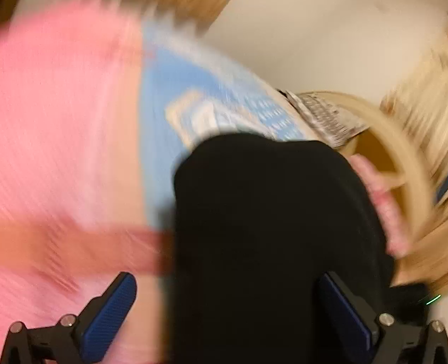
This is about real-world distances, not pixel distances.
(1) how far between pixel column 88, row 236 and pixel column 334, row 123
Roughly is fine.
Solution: 154 centimeters
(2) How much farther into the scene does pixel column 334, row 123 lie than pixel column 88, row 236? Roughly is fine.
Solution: 119 centimeters
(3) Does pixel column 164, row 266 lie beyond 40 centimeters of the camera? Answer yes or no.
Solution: No
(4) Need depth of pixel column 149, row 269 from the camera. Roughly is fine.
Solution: 16 centimeters
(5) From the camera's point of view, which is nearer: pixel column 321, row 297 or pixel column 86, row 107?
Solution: Pixel column 321, row 297
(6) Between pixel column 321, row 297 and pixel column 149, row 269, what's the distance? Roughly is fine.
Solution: 13 centimeters
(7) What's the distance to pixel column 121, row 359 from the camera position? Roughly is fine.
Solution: 9 centimeters
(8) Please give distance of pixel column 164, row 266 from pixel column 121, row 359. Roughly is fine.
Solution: 9 centimeters
